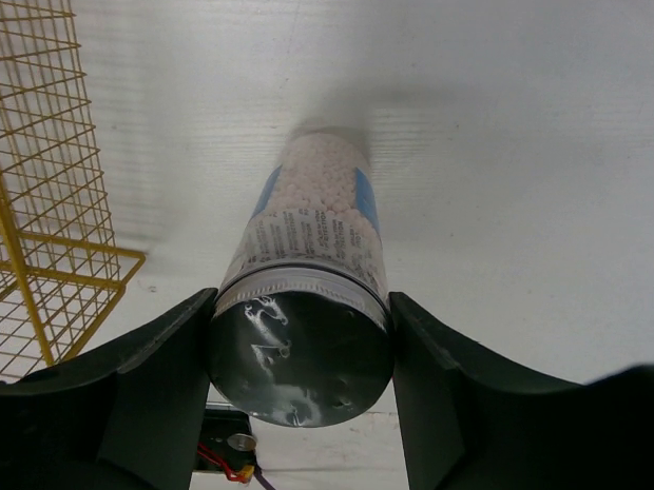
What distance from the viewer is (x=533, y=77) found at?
0.226m

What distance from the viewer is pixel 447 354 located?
0.284ft

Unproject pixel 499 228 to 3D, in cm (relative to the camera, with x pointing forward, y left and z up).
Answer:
(27.5, -11.5, 1.1)

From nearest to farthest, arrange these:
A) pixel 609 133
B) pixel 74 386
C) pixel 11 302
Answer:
pixel 74 386 → pixel 609 133 → pixel 11 302

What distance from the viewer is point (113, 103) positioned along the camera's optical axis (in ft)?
0.818

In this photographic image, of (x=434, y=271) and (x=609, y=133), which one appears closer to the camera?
(x=609, y=133)

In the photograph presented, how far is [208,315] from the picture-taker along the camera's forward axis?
4.97 inches

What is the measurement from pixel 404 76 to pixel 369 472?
397mm

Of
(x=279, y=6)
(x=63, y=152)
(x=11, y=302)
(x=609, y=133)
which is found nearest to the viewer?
(x=279, y=6)

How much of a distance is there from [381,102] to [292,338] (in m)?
0.172

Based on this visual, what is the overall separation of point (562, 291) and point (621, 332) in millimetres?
66

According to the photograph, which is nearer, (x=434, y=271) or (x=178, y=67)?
(x=178, y=67)

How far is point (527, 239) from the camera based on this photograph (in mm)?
278

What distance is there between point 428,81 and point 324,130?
65mm

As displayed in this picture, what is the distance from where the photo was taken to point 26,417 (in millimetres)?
50

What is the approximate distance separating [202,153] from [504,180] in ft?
0.628

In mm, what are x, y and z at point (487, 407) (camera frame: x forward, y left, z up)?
(60, -23, -24)

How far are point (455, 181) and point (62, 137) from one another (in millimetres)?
253

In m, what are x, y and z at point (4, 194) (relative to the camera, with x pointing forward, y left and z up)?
(0.159, 0.128, 0.020)

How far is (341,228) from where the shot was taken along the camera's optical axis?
137 mm

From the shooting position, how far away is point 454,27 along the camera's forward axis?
0.216m

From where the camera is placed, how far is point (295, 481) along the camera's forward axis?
459mm

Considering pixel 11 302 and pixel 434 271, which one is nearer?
pixel 434 271
